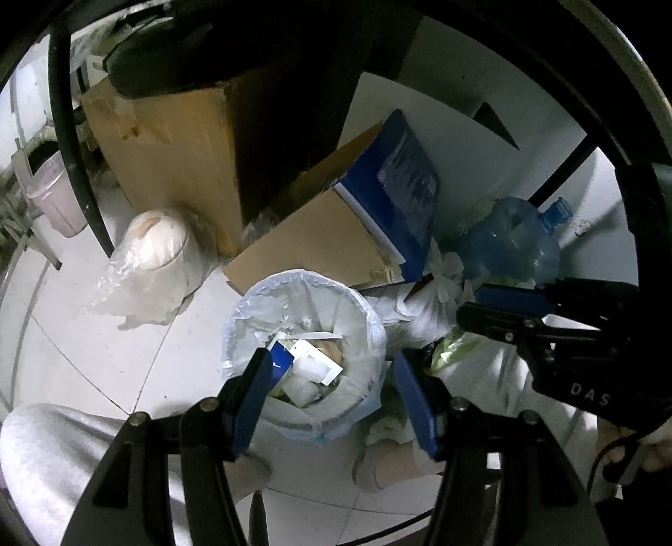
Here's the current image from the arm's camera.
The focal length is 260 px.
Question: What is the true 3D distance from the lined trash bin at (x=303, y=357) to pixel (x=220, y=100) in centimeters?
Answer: 43.8 centimeters

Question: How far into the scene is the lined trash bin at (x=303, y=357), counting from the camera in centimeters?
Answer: 45.7 centimeters

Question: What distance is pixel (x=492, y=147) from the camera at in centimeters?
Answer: 38.9 centimeters

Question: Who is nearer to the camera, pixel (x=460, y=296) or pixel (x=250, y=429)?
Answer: Pixel (x=250, y=429)

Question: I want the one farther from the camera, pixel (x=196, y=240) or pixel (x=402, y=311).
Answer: Pixel (x=196, y=240)

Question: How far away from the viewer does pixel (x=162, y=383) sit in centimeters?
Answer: 49.3 centimeters

